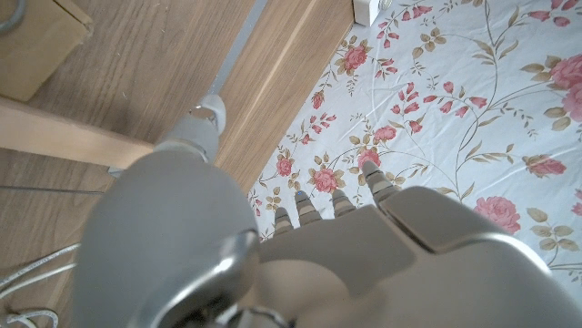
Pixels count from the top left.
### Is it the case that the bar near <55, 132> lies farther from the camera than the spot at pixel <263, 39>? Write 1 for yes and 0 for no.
0

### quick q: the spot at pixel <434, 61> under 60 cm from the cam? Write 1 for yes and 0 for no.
1

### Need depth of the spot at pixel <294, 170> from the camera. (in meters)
0.539 m.

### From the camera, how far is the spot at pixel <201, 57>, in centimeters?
27.9 cm.

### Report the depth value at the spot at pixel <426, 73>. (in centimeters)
42.2 cm.

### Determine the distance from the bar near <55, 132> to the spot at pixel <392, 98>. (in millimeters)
515 mm.

